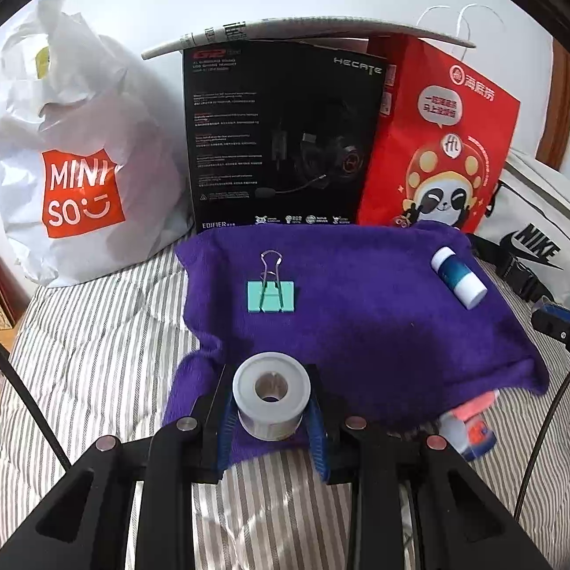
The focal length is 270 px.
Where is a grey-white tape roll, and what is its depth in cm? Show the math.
Location: (270, 386)
Endpoints: (234, 396), (309, 396)
Span in pixels = 309 - 234 = 75 px
Actual span ≈ 2.7 cm
Depth = focal length · actual span / span in pixels = 270 · 2.7 / 75 = 9.7 cm
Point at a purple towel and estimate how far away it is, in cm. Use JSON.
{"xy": [390, 340], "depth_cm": 22.9}
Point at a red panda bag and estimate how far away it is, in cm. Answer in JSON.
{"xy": [446, 125], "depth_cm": 22.1}
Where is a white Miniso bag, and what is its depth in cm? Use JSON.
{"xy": [91, 189], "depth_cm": 17.3}
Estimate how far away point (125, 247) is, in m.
0.251
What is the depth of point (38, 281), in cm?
24.4
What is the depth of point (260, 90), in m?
0.202
